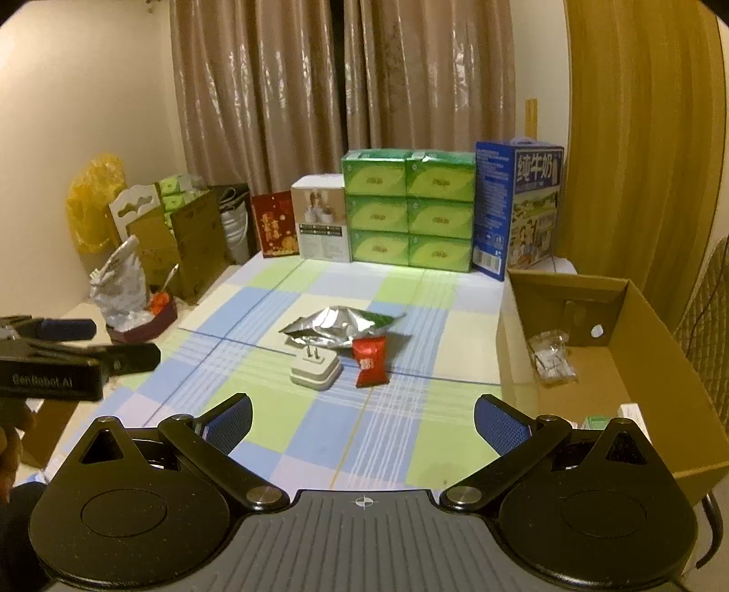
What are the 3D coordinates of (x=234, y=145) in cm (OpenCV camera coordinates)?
(-72.0, -95.2, 164.5)

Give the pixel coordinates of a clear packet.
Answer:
(551, 360)

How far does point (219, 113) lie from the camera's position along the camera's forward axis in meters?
1.562

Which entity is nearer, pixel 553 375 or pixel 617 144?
pixel 553 375

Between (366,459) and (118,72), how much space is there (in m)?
2.148

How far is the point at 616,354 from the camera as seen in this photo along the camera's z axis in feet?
1.456

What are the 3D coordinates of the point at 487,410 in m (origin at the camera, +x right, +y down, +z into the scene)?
(0.046, 0.035, 0.118)

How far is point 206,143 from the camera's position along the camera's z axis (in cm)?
170.5

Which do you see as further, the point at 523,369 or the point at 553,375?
the point at 553,375

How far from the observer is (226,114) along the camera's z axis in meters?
1.558

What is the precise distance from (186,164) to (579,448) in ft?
7.370

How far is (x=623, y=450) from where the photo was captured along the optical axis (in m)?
0.066

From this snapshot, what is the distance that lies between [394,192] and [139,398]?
0.607 meters

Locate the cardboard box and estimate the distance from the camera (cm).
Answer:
[638, 364], 37.0 cm

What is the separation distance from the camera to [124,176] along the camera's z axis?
1.277 meters

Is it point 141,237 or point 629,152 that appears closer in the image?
point 629,152

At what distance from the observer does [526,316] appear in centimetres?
48.0

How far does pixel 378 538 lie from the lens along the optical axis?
0.047 metres

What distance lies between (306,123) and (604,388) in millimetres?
1643
